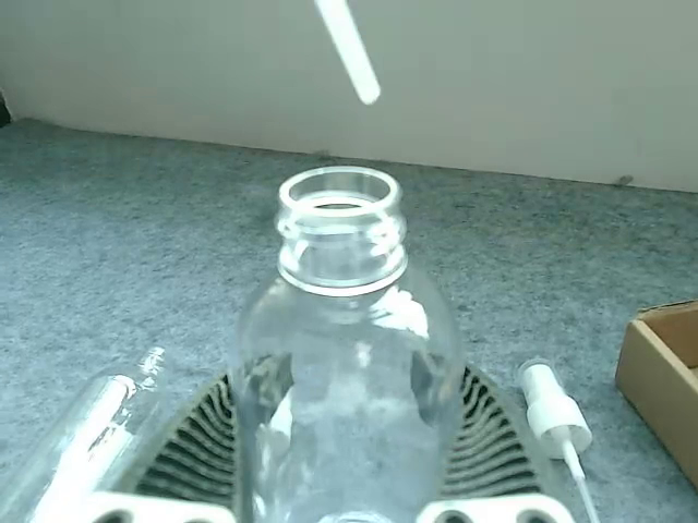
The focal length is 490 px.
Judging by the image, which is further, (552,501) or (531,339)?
(531,339)

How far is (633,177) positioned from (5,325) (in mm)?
466

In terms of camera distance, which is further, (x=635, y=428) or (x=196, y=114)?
(x=196, y=114)

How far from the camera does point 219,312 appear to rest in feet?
1.005

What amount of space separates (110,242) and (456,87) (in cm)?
30.7

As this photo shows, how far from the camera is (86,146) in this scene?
0.568 metres

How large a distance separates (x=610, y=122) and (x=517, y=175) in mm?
80

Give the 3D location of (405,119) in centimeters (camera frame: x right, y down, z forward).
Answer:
(3.9, -13.0, 44.8)

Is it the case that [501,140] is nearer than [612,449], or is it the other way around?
[612,449]

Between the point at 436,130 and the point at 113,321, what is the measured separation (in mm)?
302

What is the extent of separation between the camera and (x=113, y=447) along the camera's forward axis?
0.204m

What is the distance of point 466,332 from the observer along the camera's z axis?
0.908 feet

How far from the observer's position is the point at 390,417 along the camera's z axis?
10.1cm

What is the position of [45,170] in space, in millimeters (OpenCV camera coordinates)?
(-332, -96, 517)

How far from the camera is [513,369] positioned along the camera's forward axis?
25.3cm

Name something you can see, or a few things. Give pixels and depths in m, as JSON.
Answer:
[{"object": "open bottle", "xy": [340, 328], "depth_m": 0.097}]

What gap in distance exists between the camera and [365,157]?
19.02 inches

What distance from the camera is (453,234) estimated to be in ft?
1.184
